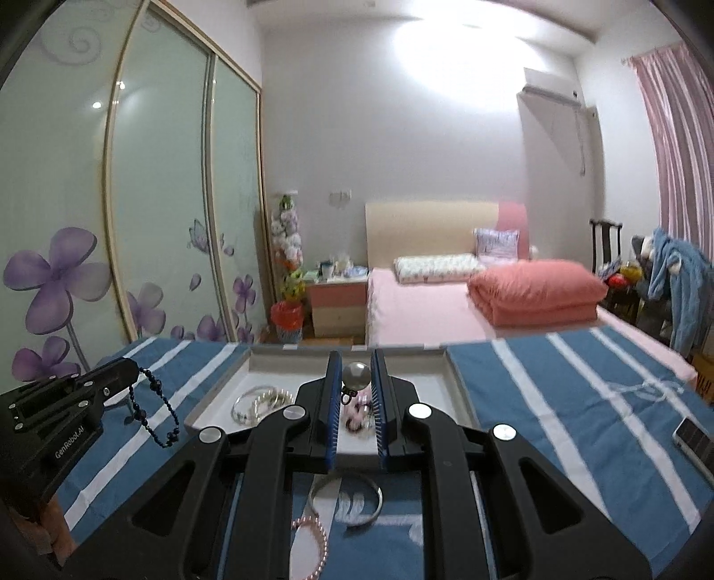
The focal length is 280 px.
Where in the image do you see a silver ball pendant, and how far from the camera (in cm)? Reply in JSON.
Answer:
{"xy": [355, 376], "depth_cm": 11.6}

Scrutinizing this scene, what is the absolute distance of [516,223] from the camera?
2.123 meters

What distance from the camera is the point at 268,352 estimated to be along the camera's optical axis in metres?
0.438

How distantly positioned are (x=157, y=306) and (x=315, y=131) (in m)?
1.903

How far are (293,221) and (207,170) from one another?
876mm

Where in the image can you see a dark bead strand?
(154,415)

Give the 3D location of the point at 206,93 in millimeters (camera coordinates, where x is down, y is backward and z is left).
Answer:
(-1244, -1222, 951)

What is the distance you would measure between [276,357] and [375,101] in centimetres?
238.2

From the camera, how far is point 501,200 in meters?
2.158

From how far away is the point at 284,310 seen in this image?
2093 mm

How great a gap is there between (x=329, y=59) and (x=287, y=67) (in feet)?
1.336

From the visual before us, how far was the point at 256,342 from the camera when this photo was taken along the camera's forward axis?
2.052 m

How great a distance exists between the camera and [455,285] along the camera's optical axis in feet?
5.935

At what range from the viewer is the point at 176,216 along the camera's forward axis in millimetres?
1161

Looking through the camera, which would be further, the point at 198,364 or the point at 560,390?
the point at 198,364

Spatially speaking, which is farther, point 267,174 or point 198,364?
point 267,174

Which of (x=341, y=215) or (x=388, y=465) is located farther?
(x=341, y=215)

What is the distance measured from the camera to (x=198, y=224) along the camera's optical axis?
53.74 inches

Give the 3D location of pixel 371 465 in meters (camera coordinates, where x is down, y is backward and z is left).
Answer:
(0.167, -0.225, -0.015)
